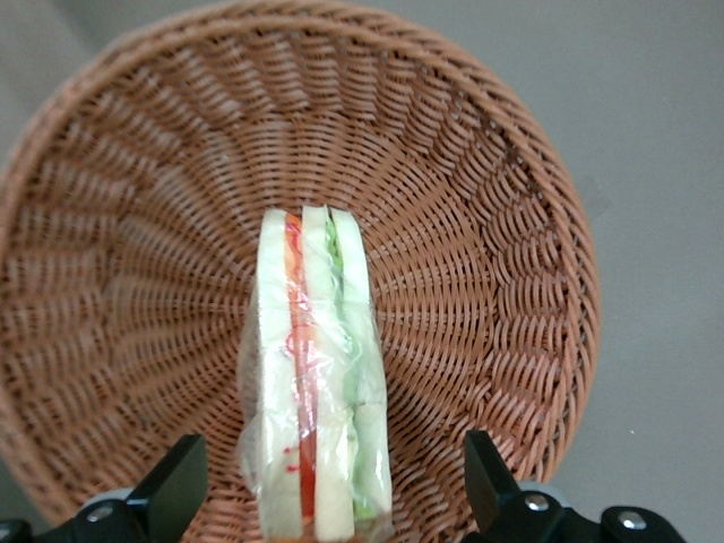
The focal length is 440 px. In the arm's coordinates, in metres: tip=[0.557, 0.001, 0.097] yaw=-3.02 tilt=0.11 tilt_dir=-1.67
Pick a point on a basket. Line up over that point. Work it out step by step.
Basket: pixel (487, 226)
Spot straight below the gripper: (332, 418)
Offset right in the picture ≈ 0.083 m
Offset up in the picture ≈ 0.075 m
Picture right, in the arm's axes = (cos(yaw), sin(yaw)) = (cos(-3.02), sin(-3.02)) = (-0.993, -0.121)
Picture up, in the arm's axes = (-sin(yaw), cos(yaw)) = (0.121, -0.993)
Move = offset right × picture right + offset up × picture up = 0.083 × (-0.993, -0.121) + 0.075 × (0.121, -0.993) = (-0.073, -0.085) m
Goal = tip + move = (0.557, 0.001) + (-0.073, -0.085) = (0.484, -0.084) m
Distance to move = √((-0.073)² + (-0.085)²) = 0.112 m
Lined up to begin with (within 0.02 m)? 0.112 ≥ 0.02, so no
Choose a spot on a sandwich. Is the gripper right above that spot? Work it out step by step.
Sandwich: pixel (318, 386)
Spot straight below the gripper: (332, 418)
Offset right in the picture ≈ -0.005 m
Offset up in the picture ≈ 0.012 m
Picture right, in the arm's axes = (cos(yaw), sin(yaw)) = (cos(-3.02), sin(-3.02)) = (-0.993, -0.121)
Picture up, in the arm's axes = (-sin(yaw), cos(yaw)) = (0.121, -0.993)
Move = offset right × picture right + offset up × picture up = -0.005 × (-0.993, -0.121) + 0.012 × (0.121, -0.993) = (0.006, -0.011) m
Goal = tip + move = (0.557, 0.001) + (0.006, -0.011) = (0.563, -0.010) m
Distance to move = √(0.006² + (-0.011)²) = 0.013 m
Lined up (within 0.02 m)? 0.013 < 0.02, so yes
